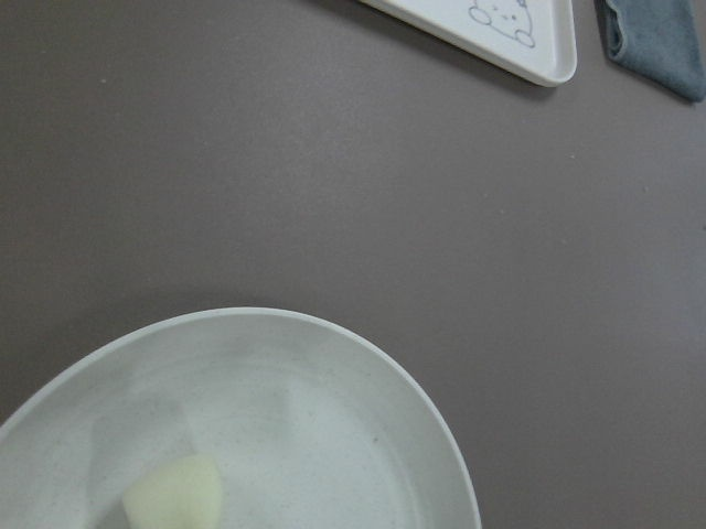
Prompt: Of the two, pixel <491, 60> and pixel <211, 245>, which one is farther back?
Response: Pixel <491, 60>

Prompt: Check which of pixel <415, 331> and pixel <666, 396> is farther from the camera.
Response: Pixel <666, 396>

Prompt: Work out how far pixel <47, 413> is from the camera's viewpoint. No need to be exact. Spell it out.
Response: Sixteen centimetres

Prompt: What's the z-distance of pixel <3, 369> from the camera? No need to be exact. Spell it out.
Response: Eighteen centimetres

